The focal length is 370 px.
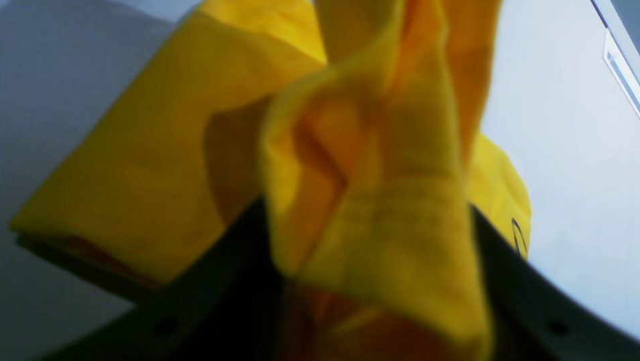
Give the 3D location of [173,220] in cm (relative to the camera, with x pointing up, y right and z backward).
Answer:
(-1.4, -5.1, -13.5)

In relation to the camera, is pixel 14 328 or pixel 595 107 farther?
pixel 595 107

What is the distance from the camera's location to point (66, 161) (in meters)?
0.133

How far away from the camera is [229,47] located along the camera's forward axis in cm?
16.2

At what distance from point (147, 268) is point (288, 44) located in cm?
11.5

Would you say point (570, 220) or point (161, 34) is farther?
point (570, 220)

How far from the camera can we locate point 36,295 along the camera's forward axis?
0.427 ft

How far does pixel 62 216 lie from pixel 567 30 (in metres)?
0.516

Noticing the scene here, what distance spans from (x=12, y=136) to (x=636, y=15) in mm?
728

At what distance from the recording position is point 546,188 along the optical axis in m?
0.325

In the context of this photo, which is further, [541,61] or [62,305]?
[541,61]

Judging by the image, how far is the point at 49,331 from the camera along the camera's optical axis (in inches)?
5.10

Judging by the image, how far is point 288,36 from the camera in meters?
0.187

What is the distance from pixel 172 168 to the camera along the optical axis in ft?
0.458

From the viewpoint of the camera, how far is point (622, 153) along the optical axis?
1.501 feet

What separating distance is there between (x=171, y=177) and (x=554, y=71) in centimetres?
40.8

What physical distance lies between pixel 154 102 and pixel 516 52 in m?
0.325

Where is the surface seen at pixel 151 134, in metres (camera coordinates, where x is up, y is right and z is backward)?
(0.016, -0.059, -0.141)

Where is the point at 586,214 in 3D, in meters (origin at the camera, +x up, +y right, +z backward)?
(-0.036, 0.286, -0.364)

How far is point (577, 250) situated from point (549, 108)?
0.146 metres

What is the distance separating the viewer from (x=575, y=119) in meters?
0.390
